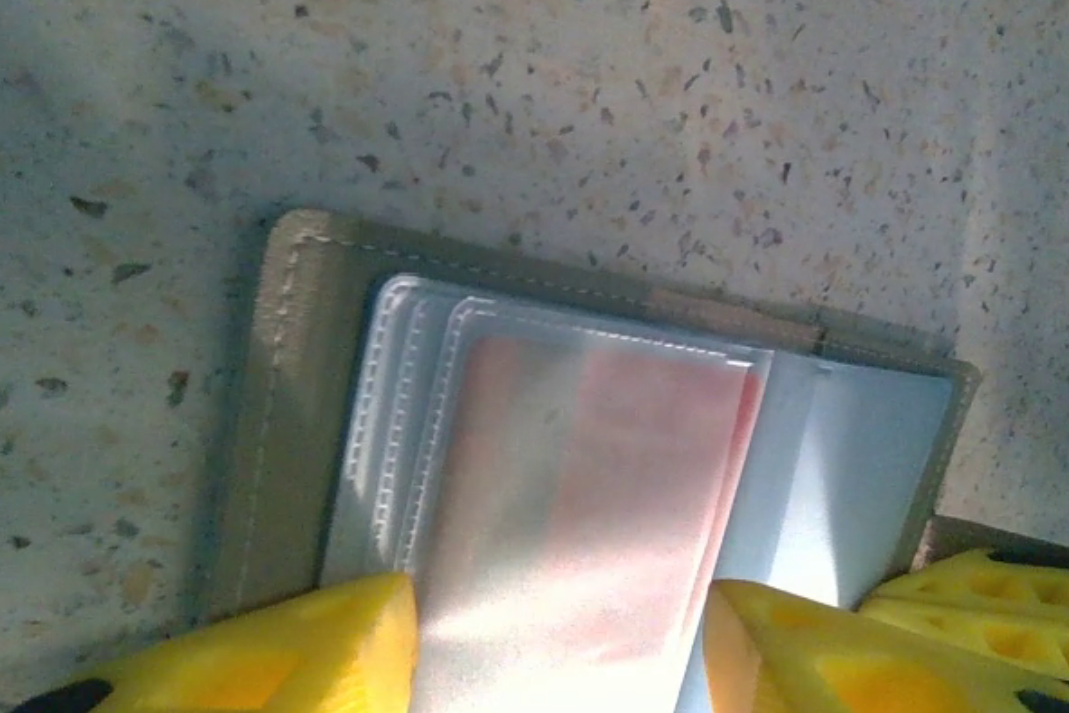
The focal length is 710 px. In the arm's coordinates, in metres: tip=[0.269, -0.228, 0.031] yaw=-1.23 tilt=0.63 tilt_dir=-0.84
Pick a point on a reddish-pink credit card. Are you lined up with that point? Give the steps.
Reddish-pink credit card: at (604, 468)
Going straight down, the gripper lands at: (510, 573)
Error right in the image ≈ 0.016 m
Error up in the image ≈ 0.013 m
Image right, in the arm's axes = (cos(yaw), sin(yaw)) = (cos(-1.23), sin(-1.23)) = (0.334, -0.942)
Image up, in the arm's axes = (-sin(yaw), cos(yaw)) = (0.942, 0.334)
Move = error right · image right + error up · image up = 0.016 · (0.334, -0.942) + 0.013 · (0.942, 0.334) = (0.018, -0.011) m
Target = tip + move = (0.269, -0.228) + (0.018, -0.011) = (0.287, -0.239) m
Distance to move = √(0.018² + (-0.011)²) = 0.021 m
Lined up (within 0.02 m)? 0.021 ≥ 0.02, so no
